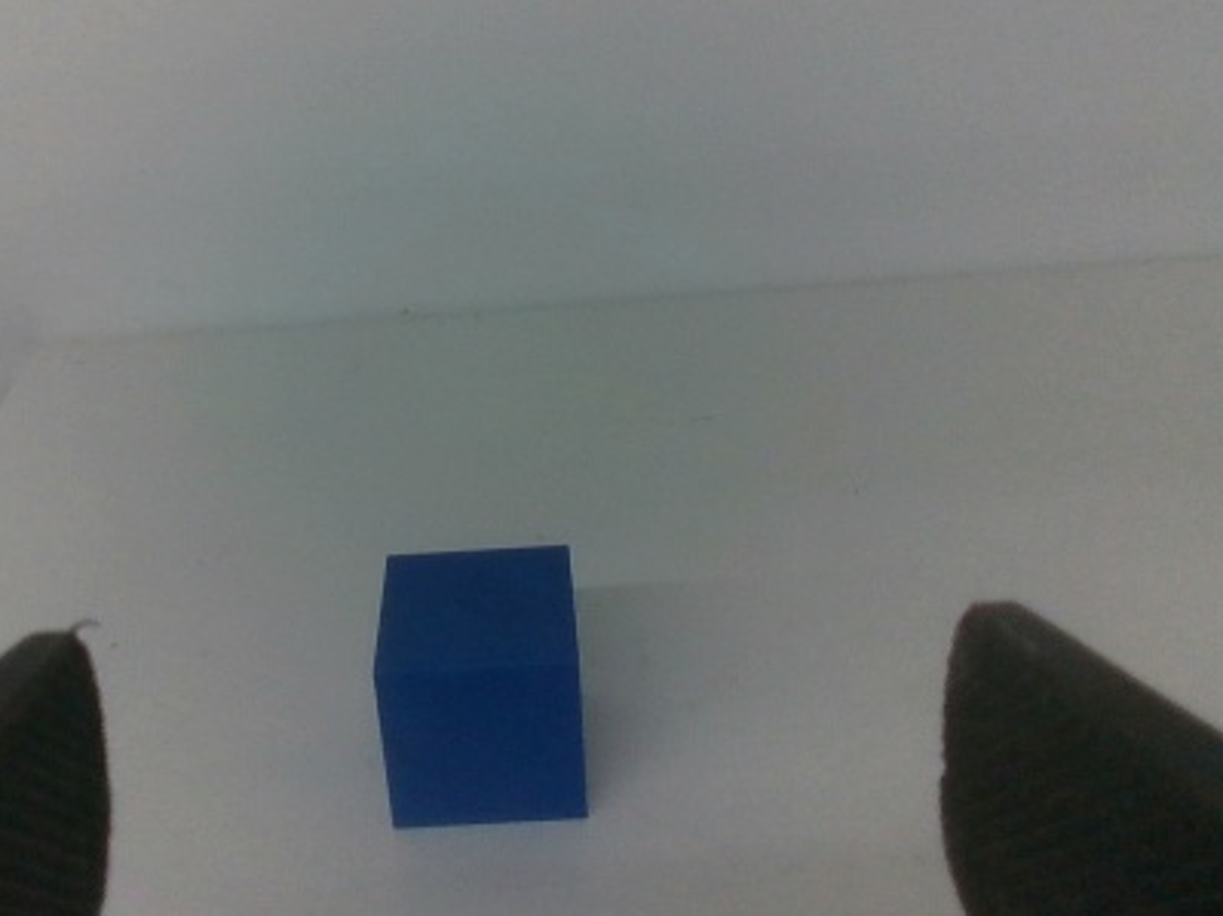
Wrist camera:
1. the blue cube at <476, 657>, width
Roughly 48 millimeters.
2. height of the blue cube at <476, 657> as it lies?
Roughly 51 millimeters.
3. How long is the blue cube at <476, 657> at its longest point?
Roughly 69 millimeters.
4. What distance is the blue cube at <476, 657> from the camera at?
Roughly 340 millimeters.
